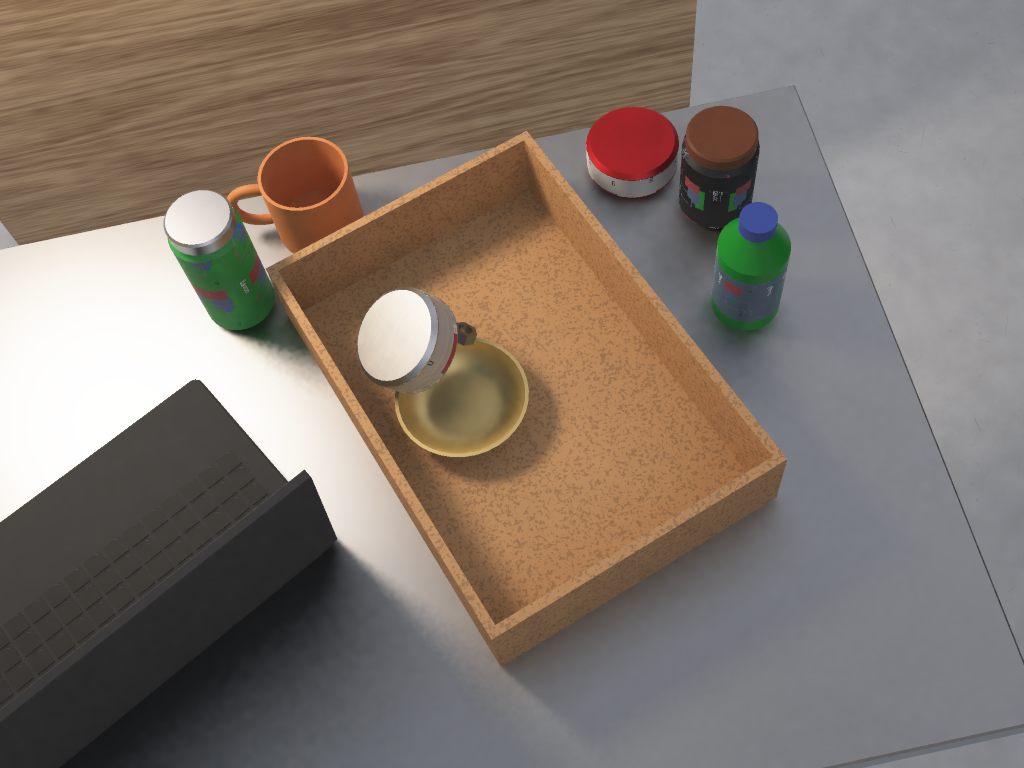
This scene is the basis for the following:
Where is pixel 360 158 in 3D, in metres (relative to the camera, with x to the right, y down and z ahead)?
(-0.209, -0.311, 1.711)

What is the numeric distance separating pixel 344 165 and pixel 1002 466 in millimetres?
1140

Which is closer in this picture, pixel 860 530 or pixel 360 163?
pixel 860 530

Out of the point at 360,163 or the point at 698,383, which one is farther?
the point at 360,163

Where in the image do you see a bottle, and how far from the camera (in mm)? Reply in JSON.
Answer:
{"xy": [750, 268], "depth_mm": 994}

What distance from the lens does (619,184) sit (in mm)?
1129

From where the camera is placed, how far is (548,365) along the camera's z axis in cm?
107.0

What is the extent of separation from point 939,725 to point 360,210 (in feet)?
2.151

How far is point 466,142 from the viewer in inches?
67.89

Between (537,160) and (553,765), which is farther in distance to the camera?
(537,160)

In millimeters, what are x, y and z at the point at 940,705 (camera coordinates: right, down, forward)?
(316, 237, 915)

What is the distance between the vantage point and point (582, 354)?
3.520 feet

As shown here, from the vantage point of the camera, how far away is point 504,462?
3.383 feet

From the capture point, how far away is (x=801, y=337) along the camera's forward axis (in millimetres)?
1067

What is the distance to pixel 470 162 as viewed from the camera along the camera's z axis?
1.089 meters

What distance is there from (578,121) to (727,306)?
0.748 metres

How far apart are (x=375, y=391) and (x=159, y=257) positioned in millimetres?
261

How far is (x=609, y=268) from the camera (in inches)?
41.80
